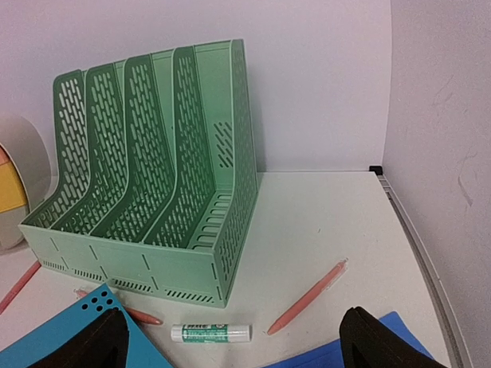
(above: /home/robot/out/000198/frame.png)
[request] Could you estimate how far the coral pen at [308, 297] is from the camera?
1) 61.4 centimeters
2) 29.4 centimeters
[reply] 2
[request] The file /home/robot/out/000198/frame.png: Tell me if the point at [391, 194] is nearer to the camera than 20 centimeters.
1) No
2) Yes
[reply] 1
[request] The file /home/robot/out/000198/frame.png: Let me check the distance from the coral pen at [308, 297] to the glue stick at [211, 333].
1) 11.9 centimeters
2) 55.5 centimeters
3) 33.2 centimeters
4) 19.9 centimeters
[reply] 1
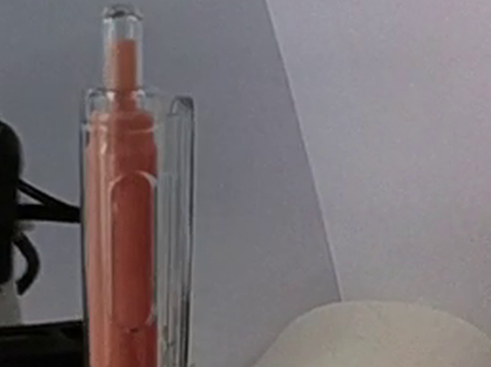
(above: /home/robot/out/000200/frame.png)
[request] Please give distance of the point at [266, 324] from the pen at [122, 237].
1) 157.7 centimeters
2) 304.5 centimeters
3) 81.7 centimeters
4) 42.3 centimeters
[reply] 3
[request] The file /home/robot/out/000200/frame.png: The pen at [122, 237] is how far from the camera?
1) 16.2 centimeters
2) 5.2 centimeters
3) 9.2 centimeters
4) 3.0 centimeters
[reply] 3
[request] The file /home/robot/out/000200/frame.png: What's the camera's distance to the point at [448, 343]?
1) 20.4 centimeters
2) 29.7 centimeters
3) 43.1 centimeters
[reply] 3
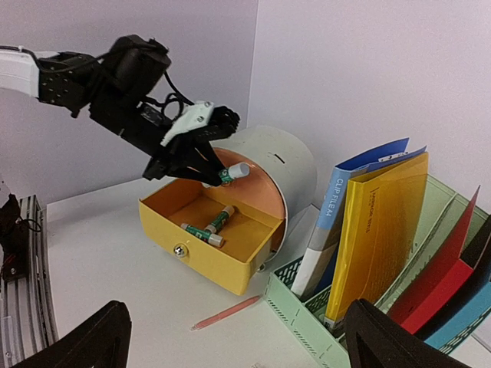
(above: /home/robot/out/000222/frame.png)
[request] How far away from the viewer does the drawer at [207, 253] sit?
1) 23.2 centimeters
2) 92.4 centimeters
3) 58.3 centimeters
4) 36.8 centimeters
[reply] 4
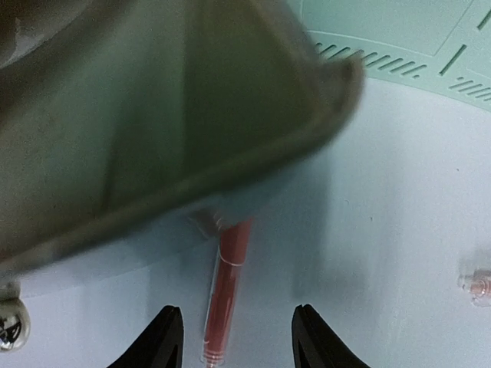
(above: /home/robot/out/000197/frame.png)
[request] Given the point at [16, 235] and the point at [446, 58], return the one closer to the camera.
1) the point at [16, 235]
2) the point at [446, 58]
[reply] 2
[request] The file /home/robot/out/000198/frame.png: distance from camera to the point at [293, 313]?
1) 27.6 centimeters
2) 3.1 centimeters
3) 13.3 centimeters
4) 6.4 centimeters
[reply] 1
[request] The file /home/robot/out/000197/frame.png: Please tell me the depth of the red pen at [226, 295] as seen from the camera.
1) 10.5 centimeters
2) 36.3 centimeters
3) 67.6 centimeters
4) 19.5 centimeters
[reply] 1
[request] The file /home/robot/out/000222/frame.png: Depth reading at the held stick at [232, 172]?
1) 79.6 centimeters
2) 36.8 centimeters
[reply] 2
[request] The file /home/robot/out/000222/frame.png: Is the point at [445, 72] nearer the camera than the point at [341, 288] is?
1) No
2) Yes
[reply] 1
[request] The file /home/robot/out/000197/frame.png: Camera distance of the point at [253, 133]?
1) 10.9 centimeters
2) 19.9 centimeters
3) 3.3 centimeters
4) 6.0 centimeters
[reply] 1
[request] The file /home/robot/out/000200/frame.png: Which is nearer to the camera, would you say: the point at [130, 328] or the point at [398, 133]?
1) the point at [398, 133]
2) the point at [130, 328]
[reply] 2
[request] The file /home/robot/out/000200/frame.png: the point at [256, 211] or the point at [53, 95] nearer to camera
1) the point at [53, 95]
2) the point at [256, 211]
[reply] 1
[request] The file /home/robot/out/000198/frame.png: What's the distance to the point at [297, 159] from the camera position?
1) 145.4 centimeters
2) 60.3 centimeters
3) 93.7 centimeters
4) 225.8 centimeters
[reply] 2
